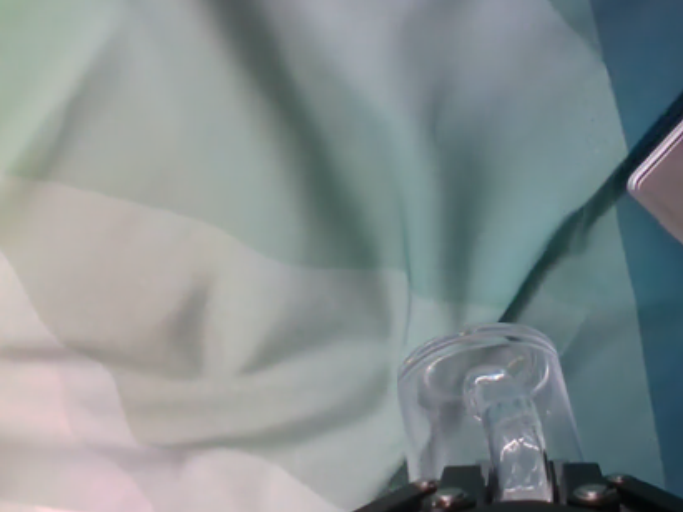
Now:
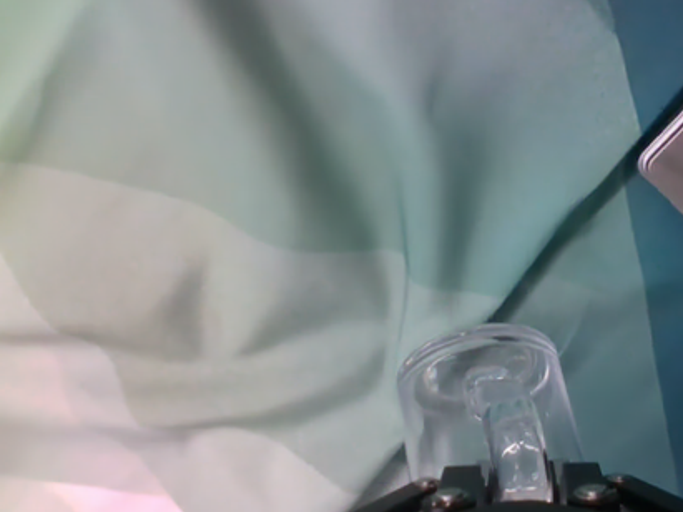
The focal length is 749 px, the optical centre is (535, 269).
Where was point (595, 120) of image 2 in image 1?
[587, 142]
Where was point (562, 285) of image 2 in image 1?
[556, 304]
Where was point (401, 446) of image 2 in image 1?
[402, 462]
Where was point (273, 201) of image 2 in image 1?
[281, 218]
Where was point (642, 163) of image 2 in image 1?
[631, 183]
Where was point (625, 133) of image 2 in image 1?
[613, 152]
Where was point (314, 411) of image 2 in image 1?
[312, 431]
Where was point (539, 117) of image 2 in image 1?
[535, 139]
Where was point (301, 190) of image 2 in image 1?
[308, 207]
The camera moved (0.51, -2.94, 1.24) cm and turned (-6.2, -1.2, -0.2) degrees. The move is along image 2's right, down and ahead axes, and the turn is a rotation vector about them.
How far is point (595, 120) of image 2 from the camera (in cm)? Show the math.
Match in image 1: (587, 142)
Lens distortion: small
Corrected for the turn = (587, 142) rotated by (6.2, 1.2, 0.2) degrees = (605, 57)
Shift in y = 57 - 120 = -63 px
Pixels from centre = 57 - 269 = -212 px
Depth = (focal length * move down - pixels from centre * move ahead) / shift = (749 * (-2.94) - (-212) * 1.24) / (-63) = (-2202.06 - (-262.88)) / (-63) = -1939.18 / (-63) = 30.8 cm
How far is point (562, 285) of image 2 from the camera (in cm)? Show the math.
Match in image 1: (556, 304)
Lens distortion: small
Corrected for the turn = (556, 304) rotated by (6.2, 1.2, 0.2) degrees = (572, 223)
Shift in y = 223 - 285 = -62 px
Pixels from centre = 223 - 269 = -46 px
Depth = (focal length * move down - pixels from centre * move ahead) / shift = (749 * (-2.94) - (-46) * 1.24) / (-62) = (-2202.06 - (-57.04)) / (-62) = -2145.02 / (-62) = 34.6 cm
